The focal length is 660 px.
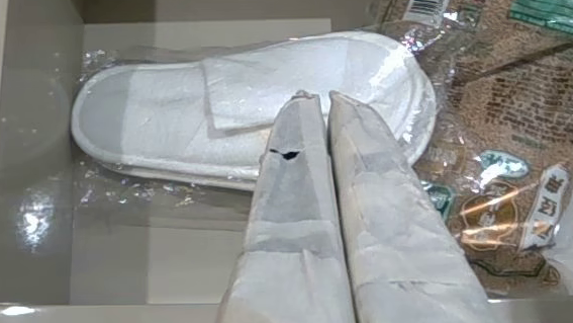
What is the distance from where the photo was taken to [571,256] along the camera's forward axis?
52.4 cm

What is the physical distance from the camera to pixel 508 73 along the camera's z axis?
50.7cm

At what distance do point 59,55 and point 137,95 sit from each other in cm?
6.6

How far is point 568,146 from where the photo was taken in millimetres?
489

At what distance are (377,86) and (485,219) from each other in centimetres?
12.1

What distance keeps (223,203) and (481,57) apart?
230mm

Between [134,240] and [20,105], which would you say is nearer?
[20,105]

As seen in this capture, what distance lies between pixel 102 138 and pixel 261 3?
0.18 m

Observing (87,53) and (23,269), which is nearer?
(23,269)

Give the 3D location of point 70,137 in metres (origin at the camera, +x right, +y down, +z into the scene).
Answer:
(-0.174, -0.019, 0.515)

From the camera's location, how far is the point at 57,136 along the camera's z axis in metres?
0.49

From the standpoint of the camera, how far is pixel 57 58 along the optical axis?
1.608 ft

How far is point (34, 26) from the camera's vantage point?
443mm

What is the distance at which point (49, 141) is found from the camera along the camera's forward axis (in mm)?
468

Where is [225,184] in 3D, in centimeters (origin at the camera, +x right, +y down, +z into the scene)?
(-4.7, 1.7, 48.2)

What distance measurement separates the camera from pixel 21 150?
0.42 m
